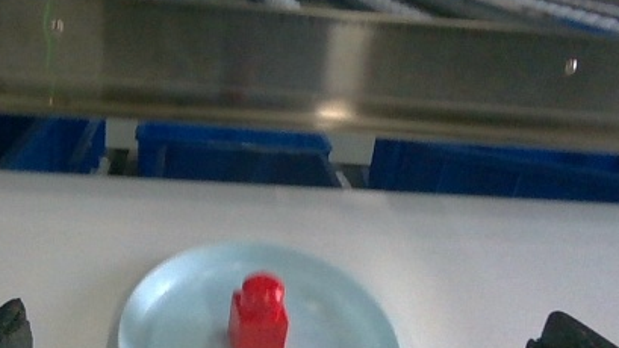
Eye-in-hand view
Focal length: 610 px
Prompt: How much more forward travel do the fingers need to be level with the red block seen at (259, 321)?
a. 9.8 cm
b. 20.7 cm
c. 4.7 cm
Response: b. 20.7 cm

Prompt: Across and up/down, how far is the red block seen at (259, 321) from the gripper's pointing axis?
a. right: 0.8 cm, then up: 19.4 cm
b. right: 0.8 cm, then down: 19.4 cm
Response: b. right: 0.8 cm, then down: 19.4 cm

